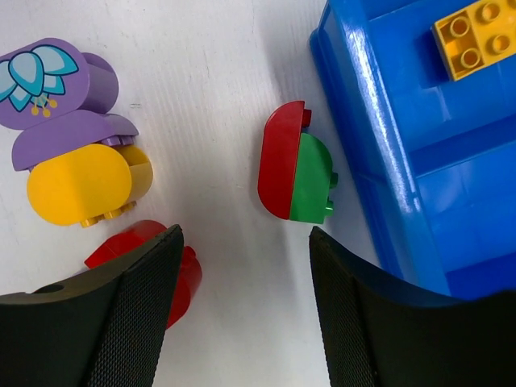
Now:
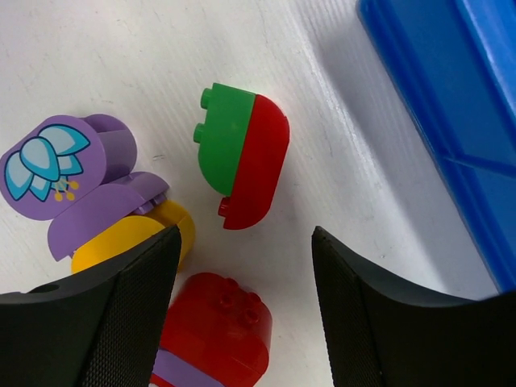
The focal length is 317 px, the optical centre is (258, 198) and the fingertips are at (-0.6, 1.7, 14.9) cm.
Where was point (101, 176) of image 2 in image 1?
[80, 102]
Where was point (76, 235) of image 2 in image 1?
[41, 150]
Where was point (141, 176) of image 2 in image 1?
[116, 116]
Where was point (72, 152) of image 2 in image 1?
[60, 74]
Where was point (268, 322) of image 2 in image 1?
[198, 277]
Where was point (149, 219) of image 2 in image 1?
[114, 151]
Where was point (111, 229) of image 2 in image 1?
[76, 152]
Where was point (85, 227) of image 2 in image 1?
[52, 145]
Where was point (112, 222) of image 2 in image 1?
[79, 145]
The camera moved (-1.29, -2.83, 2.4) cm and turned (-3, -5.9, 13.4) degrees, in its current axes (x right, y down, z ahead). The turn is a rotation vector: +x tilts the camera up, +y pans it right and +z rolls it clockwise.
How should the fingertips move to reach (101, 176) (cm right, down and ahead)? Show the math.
Match in image 1: (80, 102)
Lens distortion: small
Corrected for the turn = (80, 102) rotated by (3, 5.9, -13.4) degrees = (100, 128)
Shift in y = 128 − 176 = -48 px
Pixels from centre = 128 − 198 = -70 px
Depth = (focal length × move down − pixels from centre × move ahead) / shift = (317 × (-2.83) − (-70) × 2.4) / (-48) = (-897.11 − (-168)) / (-48) = -729.11 / (-48) = 15.2 cm
Right of the camera = (x − centre x) × depth / focal length = (101 − 258) × 15.2 / 317 = -7.5 cm
Down from the camera = (y − centre y) × depth / focal length = (176 − 198) × 15.2 / 317 = -1.1 cm
Offset = (right, down, depth) − fingertips = (-7.5, -1.1, 15.2) − (-0.6, 1.7, 14.9) = (-6.9, -2.8, 0.3) cm
Between the fingers? no
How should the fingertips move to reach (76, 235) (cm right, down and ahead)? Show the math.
Match in image 1: (41, 150)
Lens distortion: small
Corrected for the turn = (41, 150) rotated by (3, 5.9, -13.4) degrees = (78, 182)
Shift in y = 182 − 235 = -53 px
Pixels from centre = 182 − 198 = -16 px
Depth = (focal length × move down − pixels from centre × move ahead) / shift = (317 × (-2.83) − (-16) × 2.4) / (-53) = (-897.11 − (-38.4)) / (-53) = -858.71 / (-53) = 16.2 cm
Right of the camera = (x − centre x) × depth / focal length = (76 − 258) × 16.2 / 317 = -9.3 cm
Down from the camera = (y − centre y) × depth / focal length = (235 − 198) × 16.2 / 317 = 1.9 cm
Offset = (right, down, depth) − fingertips = (-9.3, 1.9, 16.2) − (-0.6, 1.7, 14.9) = (-8.7, 0.2, 1.3) cm
Between the fingers? no
